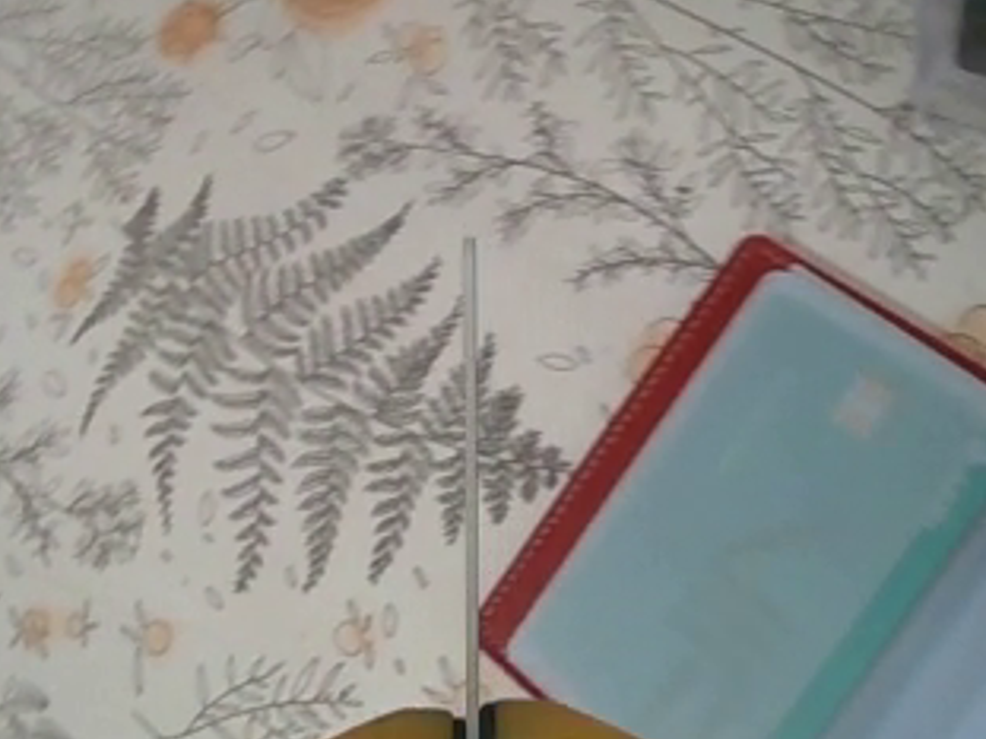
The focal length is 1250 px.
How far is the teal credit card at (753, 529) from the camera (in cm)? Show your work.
Real size ≈ 5.8 cm
Endpoints: (644, 452), (895, 630)
Size in the image = √((895 − 644)² + (630 − 452)²) = 308 px
Depth = focal length × real size ÷ size in the image = 1250 × 5.8 ÷ 308 = 23.5 cm
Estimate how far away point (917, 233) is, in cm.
24.8
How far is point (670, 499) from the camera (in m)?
0.25
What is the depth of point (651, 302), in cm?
27.1
